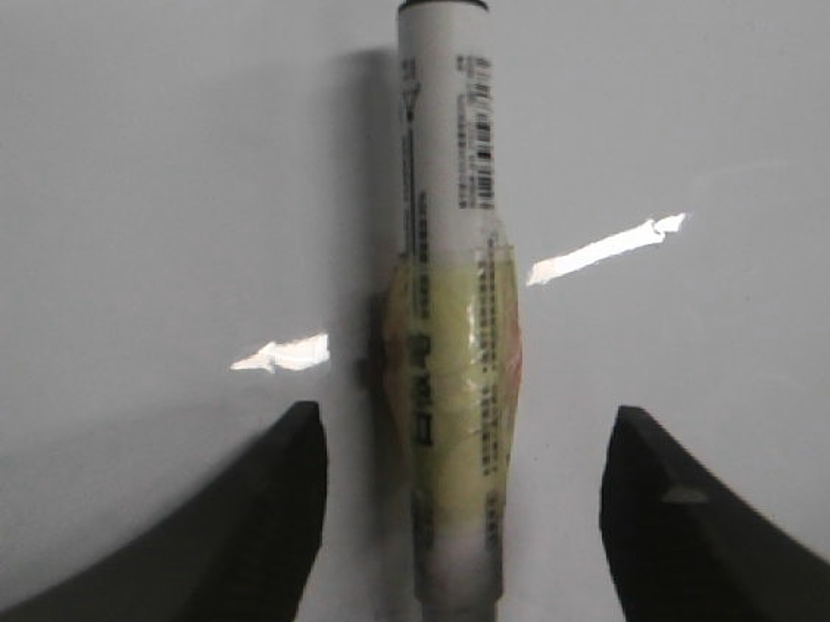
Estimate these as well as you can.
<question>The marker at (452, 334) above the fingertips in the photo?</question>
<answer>Yes</answer>
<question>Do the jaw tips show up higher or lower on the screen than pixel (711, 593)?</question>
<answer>Higher</answer>
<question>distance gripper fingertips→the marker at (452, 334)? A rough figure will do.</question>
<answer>About 0.02 m</answer>
